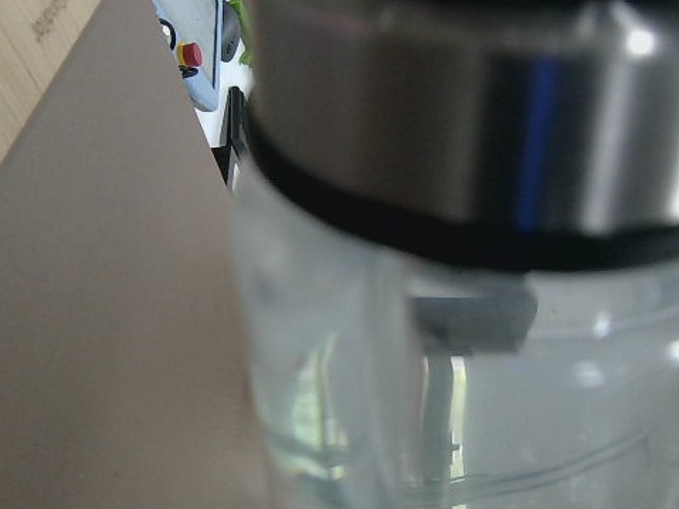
Prompt: Tell me how far into the scene the point at <182, 170> sits, measured from the camera. Measure in cm. Reply in plain English.
Response: Looks like 57.3 cm.

Prompt: Tell me how far into the scene the point at <207, 213> sits, measured from the camera. Measure in cm. Reply in plain English.
Response: Looks like 62.5 cm.

Prompt: Tell me how far into the scene the point at <36, 355> sits, measured from the camera. Measure in cm. Reply in plain English.
Response: Looks like 34.9 cm.

Prompt: Tell me how far into the scene the point at <26, 257> sits, measured from the camera. Measure in cm. Reply in plain English.
Response: Looks like 35.1 cm.

Prompt: Tell me how far into the scene the point at <220, 213> sits, measured from the camera. Measure in cm. Reply in plain English.
Response: Looks like 66.2 cm.

